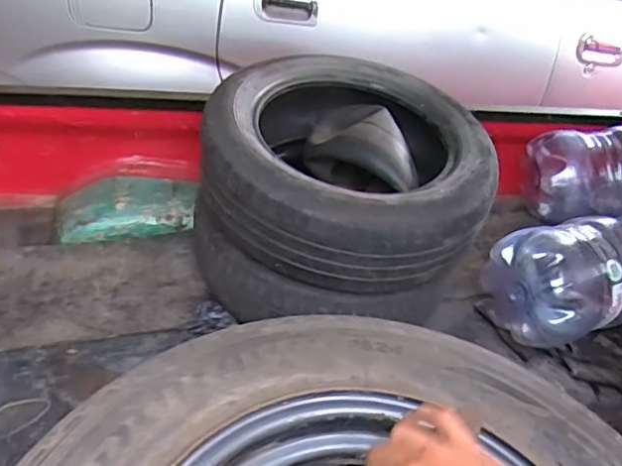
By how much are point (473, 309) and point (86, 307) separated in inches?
32.16

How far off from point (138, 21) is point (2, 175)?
1.693 feet

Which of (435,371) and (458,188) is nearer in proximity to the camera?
(435,371)

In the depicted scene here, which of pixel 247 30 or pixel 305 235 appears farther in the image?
pixel 247 30

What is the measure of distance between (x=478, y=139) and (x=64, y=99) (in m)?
0.912

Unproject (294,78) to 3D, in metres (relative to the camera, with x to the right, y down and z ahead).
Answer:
(-0.034, -0.318, 1.161)

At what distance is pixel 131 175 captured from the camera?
4.543ft

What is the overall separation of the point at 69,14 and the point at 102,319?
814 mm

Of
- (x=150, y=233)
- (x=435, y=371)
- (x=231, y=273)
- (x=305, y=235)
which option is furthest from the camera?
(x=150, y=233)

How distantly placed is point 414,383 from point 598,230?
2.704 feet

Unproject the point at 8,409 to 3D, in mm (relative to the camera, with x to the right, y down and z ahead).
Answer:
(-515, 302, 977)

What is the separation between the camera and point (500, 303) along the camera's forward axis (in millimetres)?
1151

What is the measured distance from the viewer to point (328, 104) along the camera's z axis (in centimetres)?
147.8

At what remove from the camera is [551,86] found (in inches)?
67.73

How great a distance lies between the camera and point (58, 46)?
59.39 inches

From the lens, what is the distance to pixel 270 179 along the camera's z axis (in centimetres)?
91.1

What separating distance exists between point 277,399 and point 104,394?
0.461ft

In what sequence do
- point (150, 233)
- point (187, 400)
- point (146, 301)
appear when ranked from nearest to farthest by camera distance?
point (187, 400), point (146, 301), point (150, 233)

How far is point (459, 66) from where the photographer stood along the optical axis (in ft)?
6.193

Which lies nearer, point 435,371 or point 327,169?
point 435,371

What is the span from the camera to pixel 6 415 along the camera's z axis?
96.3 cm

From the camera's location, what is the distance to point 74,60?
154.0cm

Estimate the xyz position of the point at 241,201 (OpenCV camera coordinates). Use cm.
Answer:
(-11.5, -5.2, 94.0)
